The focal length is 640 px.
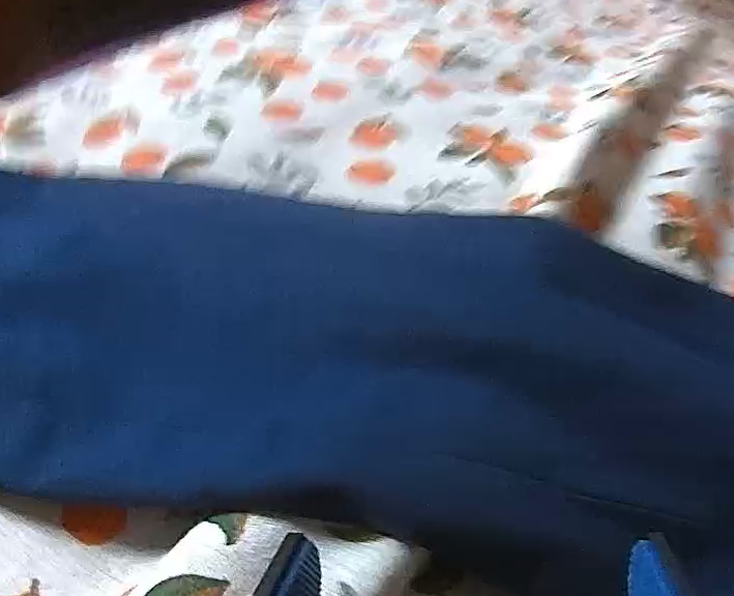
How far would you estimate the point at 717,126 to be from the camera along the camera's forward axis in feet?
1.306

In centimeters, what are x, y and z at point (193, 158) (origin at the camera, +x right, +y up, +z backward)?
(-8.5, 6.8, -29.6)

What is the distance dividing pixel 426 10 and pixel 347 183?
297 mm

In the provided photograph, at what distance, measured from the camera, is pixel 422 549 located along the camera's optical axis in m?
0.158

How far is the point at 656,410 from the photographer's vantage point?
191 mm

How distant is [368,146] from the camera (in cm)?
32.3

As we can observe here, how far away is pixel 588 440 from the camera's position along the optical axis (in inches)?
7.15

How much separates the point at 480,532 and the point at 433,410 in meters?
0.039

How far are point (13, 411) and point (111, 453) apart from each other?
42 mm

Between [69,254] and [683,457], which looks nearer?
[683,457]

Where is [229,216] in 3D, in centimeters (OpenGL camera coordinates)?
(-5.5, 3.3, -25.0)

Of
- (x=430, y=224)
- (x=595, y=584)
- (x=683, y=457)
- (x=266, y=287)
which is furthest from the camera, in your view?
(x=430, y=224)

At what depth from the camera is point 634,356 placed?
20.6 centimetres

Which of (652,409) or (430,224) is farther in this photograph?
(430,224)

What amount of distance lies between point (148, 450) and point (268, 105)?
0.224 m

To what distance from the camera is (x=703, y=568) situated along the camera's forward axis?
15.8cm

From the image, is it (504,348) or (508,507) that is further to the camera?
(504,348)

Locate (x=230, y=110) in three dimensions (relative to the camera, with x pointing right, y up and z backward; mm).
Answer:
(-76, 103, -333)

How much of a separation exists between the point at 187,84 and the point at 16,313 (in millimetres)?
191

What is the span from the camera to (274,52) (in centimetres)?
39.8

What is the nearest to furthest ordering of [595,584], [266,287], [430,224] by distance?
[595,584], [266,287], [430,224]

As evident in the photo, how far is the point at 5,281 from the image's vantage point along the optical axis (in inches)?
8.64

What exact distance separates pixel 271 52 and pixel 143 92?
0.096 m
